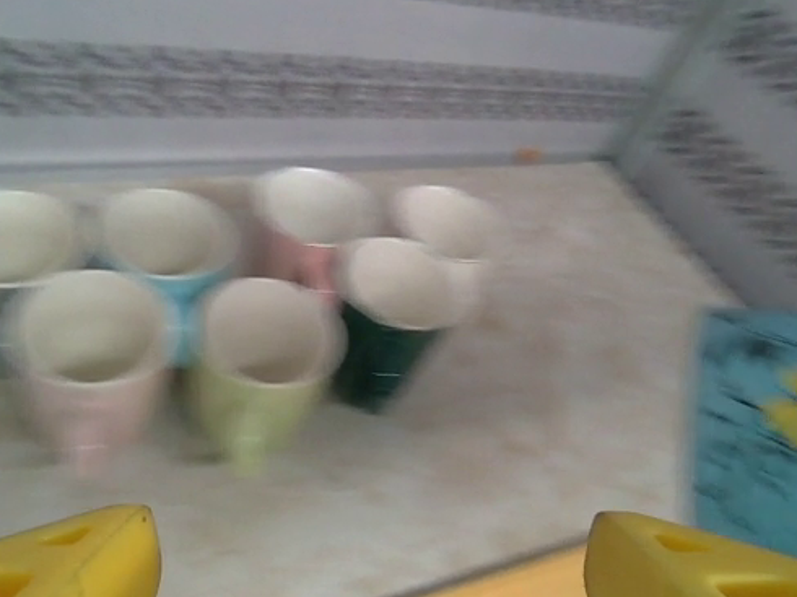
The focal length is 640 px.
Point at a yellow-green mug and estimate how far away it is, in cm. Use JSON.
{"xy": [272, 340], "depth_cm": 40.8}
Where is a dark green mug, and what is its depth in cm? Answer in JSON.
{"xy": [396, 288], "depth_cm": 45.4}
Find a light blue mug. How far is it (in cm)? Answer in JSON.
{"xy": [171, 239], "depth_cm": 43.7}
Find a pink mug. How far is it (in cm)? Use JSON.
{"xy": [311, 210], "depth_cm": 47.4}
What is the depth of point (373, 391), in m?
0.450
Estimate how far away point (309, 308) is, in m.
0.398
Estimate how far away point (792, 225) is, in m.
0.730
